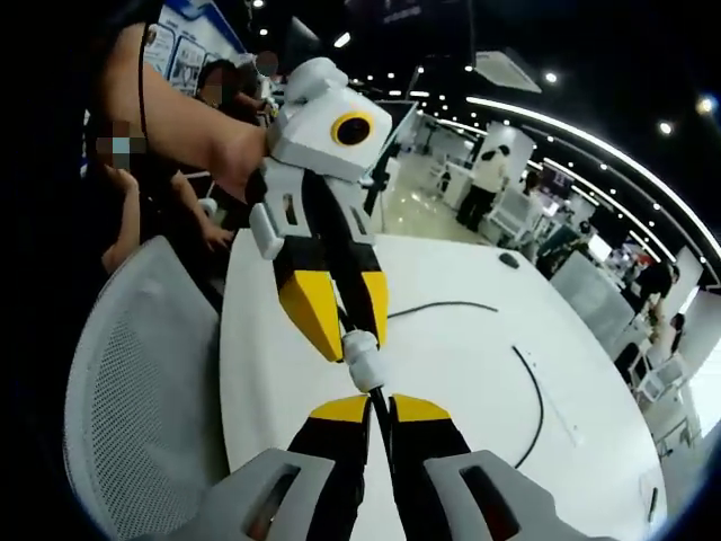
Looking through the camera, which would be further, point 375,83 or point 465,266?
point 375,83

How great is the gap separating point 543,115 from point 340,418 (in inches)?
206.98

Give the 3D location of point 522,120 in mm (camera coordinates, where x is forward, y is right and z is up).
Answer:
(3659, 3405, 3630)

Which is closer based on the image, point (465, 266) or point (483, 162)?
point (465, 266)

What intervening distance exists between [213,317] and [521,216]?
2947 millimetres

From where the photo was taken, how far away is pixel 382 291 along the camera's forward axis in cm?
14.4

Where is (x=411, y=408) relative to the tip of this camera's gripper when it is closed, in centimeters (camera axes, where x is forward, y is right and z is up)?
(-3.7, 1.3, 0.8)

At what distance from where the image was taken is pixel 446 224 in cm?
340.8

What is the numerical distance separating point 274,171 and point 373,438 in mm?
301

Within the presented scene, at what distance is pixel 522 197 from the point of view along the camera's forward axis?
2.26m

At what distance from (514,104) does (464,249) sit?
488.2cm

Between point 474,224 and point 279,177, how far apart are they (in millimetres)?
3812

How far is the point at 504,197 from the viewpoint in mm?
2477

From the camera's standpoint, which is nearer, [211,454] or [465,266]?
[211,454]

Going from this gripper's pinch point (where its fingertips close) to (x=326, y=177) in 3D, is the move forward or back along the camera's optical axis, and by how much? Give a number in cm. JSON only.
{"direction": "forward", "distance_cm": 2.8}

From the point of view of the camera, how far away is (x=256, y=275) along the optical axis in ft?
1.35

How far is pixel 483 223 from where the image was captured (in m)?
3.31

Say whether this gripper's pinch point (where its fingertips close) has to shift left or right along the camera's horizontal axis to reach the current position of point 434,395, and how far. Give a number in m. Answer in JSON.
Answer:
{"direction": "right", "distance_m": 0.093}

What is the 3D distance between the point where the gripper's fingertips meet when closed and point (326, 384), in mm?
200

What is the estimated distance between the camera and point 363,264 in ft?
0.47

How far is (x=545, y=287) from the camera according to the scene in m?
0.83

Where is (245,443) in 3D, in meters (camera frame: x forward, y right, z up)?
(0.197, -0.145, -0.186)

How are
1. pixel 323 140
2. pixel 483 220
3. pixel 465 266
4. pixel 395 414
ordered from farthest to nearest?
pixel 483 220
pixel 465 266
pixel 323 140
pixel 395 414

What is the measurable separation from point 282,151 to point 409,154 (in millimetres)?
5971

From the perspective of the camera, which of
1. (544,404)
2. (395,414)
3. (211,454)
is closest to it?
(395,414)

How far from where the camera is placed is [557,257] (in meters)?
1.97

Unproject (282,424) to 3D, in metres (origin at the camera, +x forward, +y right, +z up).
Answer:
(0.235, -0.107, -0.173)
